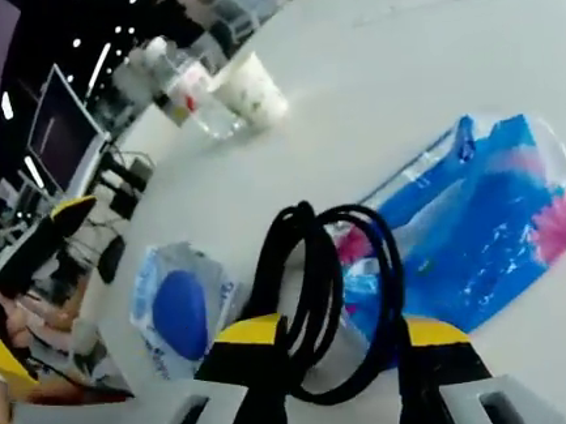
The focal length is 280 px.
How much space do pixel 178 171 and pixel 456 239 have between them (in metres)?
0.436

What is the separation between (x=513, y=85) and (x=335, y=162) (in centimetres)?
15.3

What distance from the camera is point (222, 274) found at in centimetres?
18.9

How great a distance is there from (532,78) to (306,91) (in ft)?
0.792

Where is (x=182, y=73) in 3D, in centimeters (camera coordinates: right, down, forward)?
(-13.3, -16.7, 30.0)

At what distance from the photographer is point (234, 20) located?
2.274 m

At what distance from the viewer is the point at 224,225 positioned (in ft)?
0.877

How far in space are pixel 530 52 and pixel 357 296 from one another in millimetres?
236

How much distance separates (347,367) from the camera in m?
0.127

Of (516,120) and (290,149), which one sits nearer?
(516,120)

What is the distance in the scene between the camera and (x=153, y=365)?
9.51 inches

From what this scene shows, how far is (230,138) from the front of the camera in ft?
1.209

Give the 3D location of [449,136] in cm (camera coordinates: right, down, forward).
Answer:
(10.4, -4.9, 14.9)

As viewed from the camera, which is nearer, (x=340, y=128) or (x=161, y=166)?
(x=340, y=128)

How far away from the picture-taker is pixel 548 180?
8.1 cm

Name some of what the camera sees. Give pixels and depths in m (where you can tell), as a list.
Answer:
- black coiled cable [330, 282]
- bottle [184, 86]: 0.307 m

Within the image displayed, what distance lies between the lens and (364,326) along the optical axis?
0.113 metres

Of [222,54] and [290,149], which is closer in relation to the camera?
[290,149]
